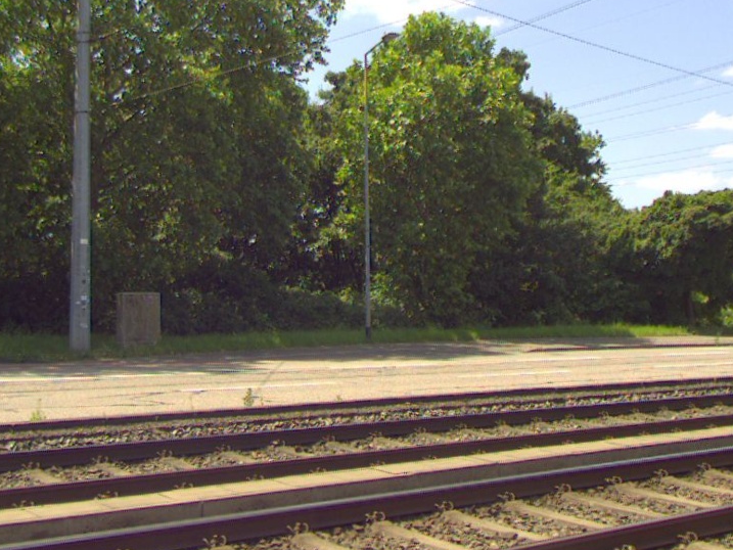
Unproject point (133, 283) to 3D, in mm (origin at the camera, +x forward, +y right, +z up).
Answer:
(29131, -6893, -243)

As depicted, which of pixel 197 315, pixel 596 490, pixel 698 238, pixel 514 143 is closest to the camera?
pixel 596 490

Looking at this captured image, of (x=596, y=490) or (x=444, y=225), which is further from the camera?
(x=444, y=225)

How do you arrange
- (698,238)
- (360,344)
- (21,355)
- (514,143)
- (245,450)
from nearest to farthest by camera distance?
1. (245,450)
2. (21,355)
3. (360,344)
4. (514,143)
5. (698,238)

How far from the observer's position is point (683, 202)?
136 ft

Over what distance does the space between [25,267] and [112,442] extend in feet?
71.7

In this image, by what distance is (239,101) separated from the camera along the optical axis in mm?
28283

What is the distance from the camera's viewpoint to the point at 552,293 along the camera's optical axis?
138 ft

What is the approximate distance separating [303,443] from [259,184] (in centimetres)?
2245

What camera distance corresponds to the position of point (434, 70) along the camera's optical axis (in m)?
32.4

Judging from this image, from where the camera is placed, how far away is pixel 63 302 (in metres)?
30.8

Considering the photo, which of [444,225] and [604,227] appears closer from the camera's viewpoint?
[444,225]

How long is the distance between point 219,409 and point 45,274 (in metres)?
21.3

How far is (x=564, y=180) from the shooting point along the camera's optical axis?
56.0 meters

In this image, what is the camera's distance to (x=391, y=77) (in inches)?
1348

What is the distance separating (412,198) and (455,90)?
15.7ft

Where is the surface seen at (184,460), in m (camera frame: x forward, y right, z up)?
(9.51, -1.76, -1.71)

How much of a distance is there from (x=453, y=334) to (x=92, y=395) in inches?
796

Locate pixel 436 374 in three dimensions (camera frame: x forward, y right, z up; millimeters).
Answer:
(18229, 1195, -1697)

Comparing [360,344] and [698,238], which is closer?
[360,344]

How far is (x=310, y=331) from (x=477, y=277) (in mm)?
10082

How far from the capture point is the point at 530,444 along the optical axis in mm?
10651

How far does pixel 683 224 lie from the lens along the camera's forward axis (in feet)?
135
